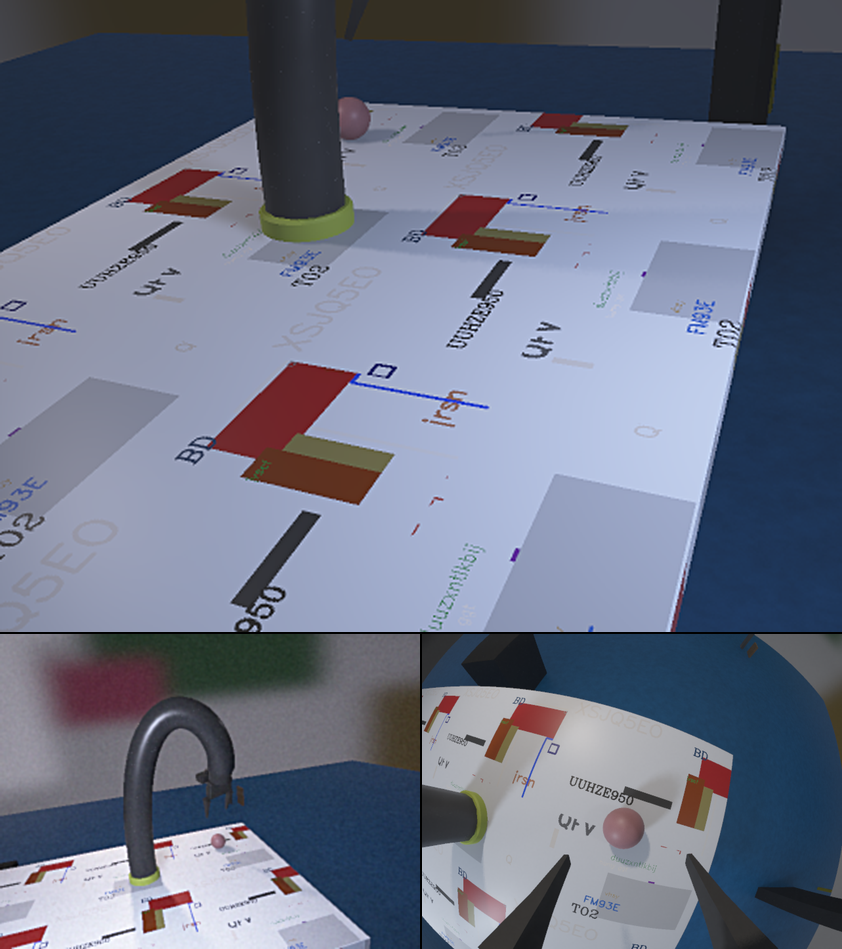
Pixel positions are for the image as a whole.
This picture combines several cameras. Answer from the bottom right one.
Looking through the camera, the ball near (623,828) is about 18.3 centimeters away.
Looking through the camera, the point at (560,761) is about 23.7 centimeters away.
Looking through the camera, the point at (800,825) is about 130.8 centimeters away.
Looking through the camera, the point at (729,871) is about 112.8 centimeters away.
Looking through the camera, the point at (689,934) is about 101.1 centimeters away.
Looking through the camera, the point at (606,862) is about 22.3 centimeters away.
